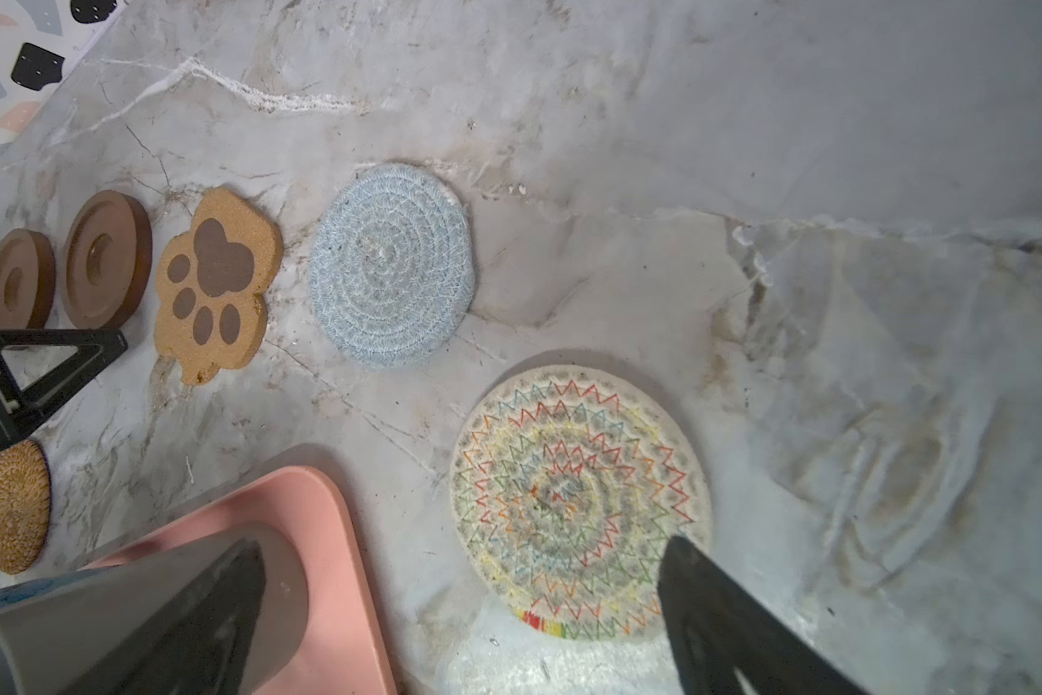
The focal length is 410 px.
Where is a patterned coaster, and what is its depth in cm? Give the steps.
Pixel: (577, 480)
Endpoints: (516, 612), (639, 392)
Apparent span = √((639 − 516)² + (612 − 392)²) = 252 px
Actual span ≈ 10.3 cm
Depth = focal length × actual span / apparent span = 410 × 10.3 / 252 = 16.8 cm
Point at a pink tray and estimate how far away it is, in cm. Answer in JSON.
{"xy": [338, 662], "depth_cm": 21.5}
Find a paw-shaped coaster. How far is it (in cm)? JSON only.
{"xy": [220, 261], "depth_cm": 27.6}
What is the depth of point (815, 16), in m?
0.158
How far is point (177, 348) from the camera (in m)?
0.286
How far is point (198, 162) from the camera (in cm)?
30.6
